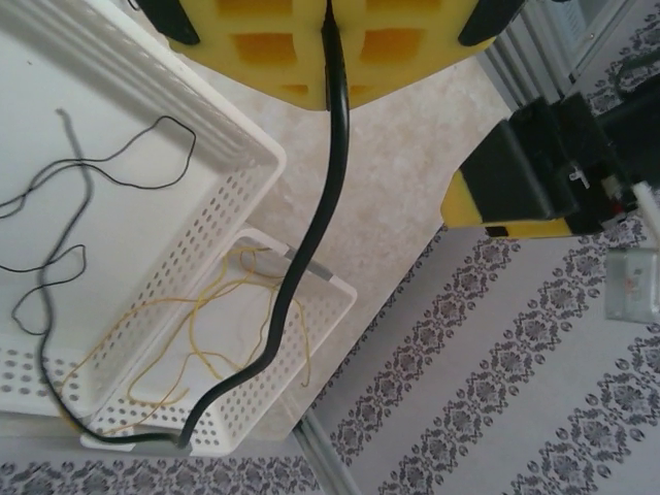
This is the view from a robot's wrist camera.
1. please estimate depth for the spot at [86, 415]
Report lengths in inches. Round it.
16
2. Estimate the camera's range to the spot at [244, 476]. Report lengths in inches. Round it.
25
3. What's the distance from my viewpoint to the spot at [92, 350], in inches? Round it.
18
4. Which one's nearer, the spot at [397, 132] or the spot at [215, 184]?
spot at [215, 184]
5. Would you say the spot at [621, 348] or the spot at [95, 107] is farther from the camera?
spot at [621, 348]
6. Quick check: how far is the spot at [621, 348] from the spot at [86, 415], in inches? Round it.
25
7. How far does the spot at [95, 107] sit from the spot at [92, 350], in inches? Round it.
11
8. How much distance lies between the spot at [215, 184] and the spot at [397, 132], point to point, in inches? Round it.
10
